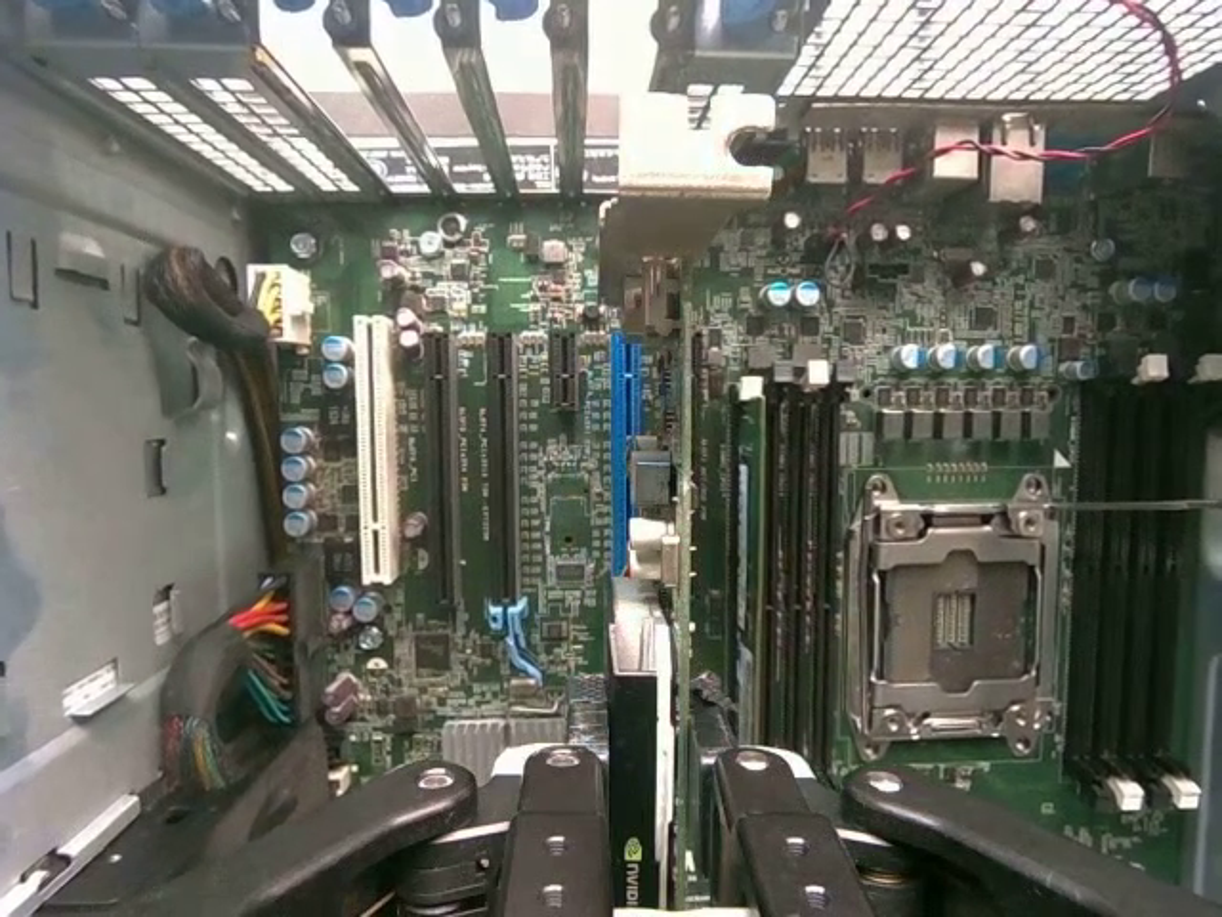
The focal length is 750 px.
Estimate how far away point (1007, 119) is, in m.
0.222
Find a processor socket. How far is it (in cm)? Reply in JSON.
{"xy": [948, 614], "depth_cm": 26.3}
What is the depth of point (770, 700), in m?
0.261
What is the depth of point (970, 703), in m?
0.263
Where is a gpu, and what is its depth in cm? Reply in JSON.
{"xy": [640, 765], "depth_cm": 12.4}
